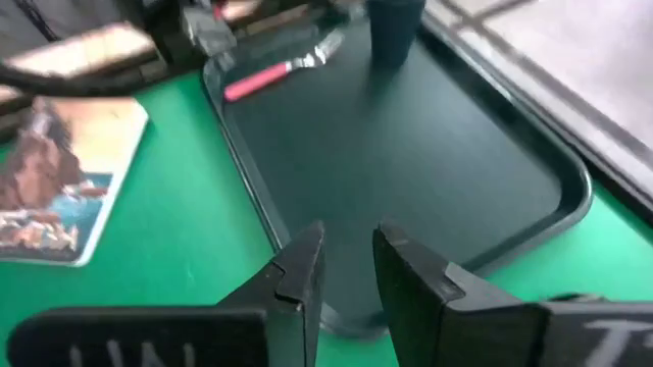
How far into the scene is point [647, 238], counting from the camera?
~34.3 cm.
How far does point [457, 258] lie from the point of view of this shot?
~34.4 cm.
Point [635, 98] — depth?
~153.9 cm.
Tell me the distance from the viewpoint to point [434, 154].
~40.9 cm.
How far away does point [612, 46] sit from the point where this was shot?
~172.6 cm.
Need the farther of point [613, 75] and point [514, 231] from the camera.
Point [613, 75].
